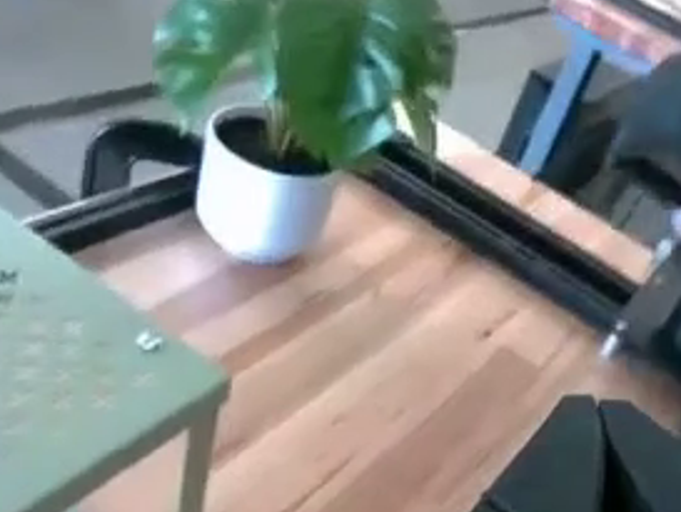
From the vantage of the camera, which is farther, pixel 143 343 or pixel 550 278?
pixel 550 278

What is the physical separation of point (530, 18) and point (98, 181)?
13.404ft

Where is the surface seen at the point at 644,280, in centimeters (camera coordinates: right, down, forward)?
(27.5, 2.1, 69.6)

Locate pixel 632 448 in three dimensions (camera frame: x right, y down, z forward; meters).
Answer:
(0.031, 0.021, 0.082)

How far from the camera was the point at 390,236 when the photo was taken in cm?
69.2

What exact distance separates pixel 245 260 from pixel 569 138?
4.703ft

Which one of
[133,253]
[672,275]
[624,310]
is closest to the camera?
[133,253]

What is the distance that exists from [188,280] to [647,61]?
1271 mm

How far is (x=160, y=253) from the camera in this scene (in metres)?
0.598

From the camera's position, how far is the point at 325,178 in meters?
0.571

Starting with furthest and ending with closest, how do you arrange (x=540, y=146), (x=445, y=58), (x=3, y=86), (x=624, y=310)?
1. (x=3, y=86)
2. (x=540, y=146)
3. (x=624, y=310)
4. (x=445, y=58)

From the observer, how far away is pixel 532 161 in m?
1.778

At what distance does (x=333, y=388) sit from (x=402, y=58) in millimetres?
208

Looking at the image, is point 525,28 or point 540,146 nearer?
point 540,146

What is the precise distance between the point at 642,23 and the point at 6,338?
5.198 feet

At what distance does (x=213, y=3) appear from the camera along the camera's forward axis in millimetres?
493

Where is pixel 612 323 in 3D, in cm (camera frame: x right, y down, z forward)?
(22.6, 5.5, 64.3)

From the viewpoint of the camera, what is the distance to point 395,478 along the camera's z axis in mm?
474

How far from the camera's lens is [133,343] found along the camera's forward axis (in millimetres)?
304

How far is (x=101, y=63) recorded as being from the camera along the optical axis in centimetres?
276.6

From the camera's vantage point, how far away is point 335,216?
2.284 feet

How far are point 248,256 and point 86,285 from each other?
0.279m

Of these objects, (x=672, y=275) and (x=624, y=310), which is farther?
(x=672, y=275)
